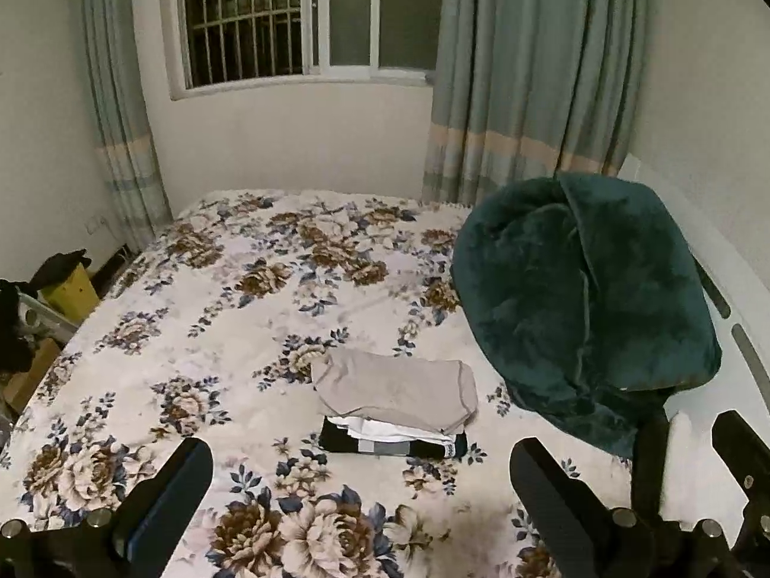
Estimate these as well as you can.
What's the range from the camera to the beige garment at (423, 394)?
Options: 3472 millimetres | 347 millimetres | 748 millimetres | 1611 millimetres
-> 748 millimetres
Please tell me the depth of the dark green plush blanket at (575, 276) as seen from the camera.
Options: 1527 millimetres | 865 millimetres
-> 865 millimetres
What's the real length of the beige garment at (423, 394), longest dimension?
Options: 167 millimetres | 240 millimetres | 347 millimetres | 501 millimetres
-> 347 millimetres
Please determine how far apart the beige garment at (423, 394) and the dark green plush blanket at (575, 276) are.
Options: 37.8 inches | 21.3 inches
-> 21.3 inches
